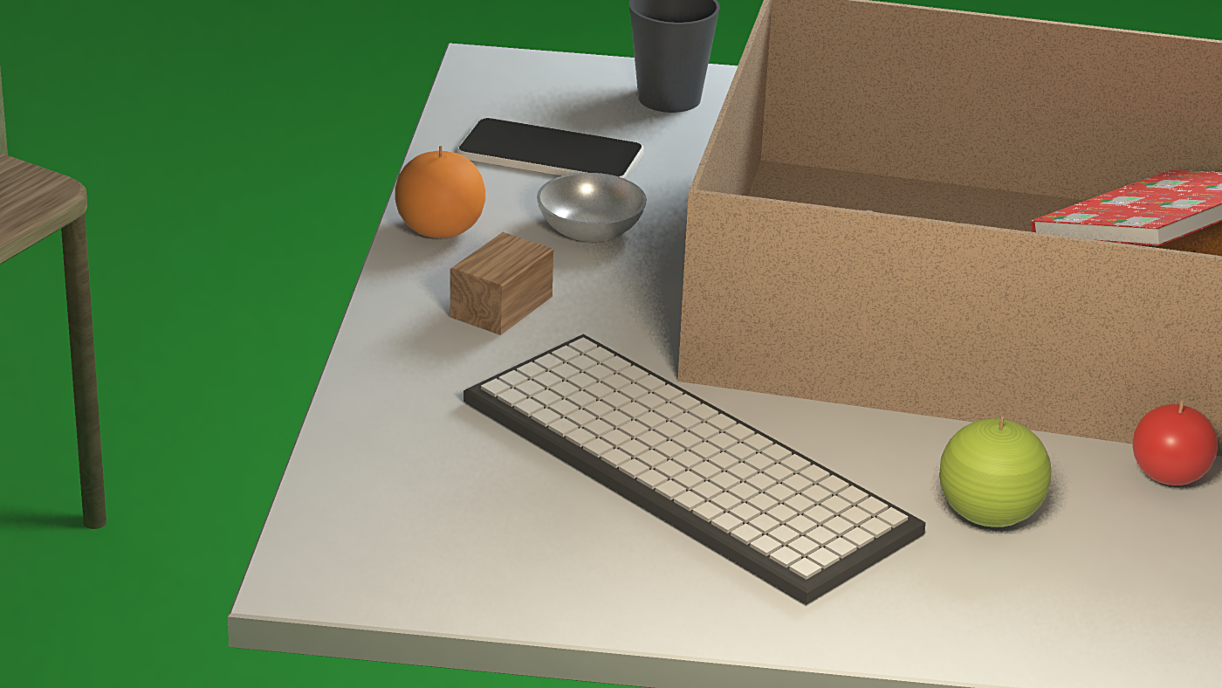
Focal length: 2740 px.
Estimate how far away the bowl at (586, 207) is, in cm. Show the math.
Actual size ≈ 9.2 cm
Edges: (538, 207), (644, 207)
Size in pixels = 644 − 538 = 106 px
Distance = focal length × actual size ÷ size in pixels = 2740 × 9.2 ÷ 106 = 237.8 cm
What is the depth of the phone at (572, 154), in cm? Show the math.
Actual size ≈ 16.1 cm
Edges: (465, 137), (635, 165)
Size in pixels = √((635 − 465)² + (165 − 137)²) = 172 px
Distance = focal length × actual size ÷ size in pixels = 2740 × 16.1 ÷ 172 = 256.5 cm
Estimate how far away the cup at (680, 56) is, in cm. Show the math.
Actual size ≈ 6.9 cm
Edges: (635, 56), (709, 56)
Size in pixels = 709 − 635 = 74 px
Distance = focal length × actual size ÷ size in pixels = 2740 × 6.9 ÷ 74 = 255.5 cm
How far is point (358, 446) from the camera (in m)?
2.08
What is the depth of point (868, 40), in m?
2.43
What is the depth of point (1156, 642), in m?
1.91
